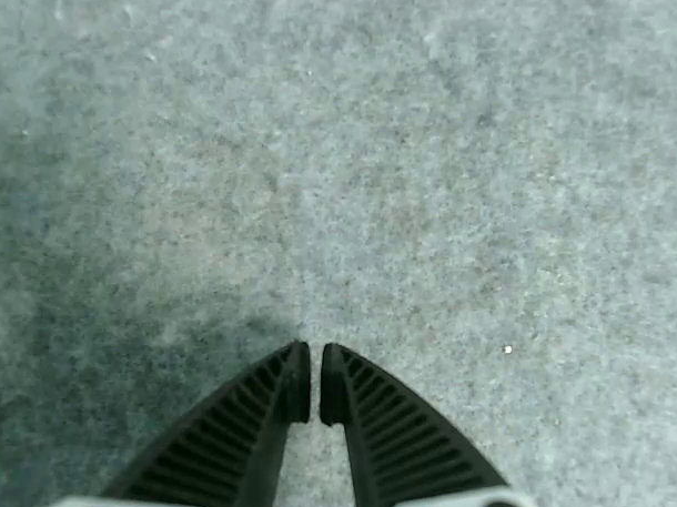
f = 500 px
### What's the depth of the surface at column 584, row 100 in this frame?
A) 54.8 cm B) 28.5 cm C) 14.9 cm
C) 14.9 cm

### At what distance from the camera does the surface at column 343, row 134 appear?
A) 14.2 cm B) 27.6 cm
A) 14.2 cm

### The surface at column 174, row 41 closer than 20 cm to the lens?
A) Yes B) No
A) Yes

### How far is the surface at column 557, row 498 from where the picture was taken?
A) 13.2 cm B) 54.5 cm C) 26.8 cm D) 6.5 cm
A) 13.2 cm

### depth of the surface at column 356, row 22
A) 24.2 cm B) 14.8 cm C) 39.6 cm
B) 14.8 cm

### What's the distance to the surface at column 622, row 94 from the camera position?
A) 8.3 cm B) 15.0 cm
B) 15.0 cm

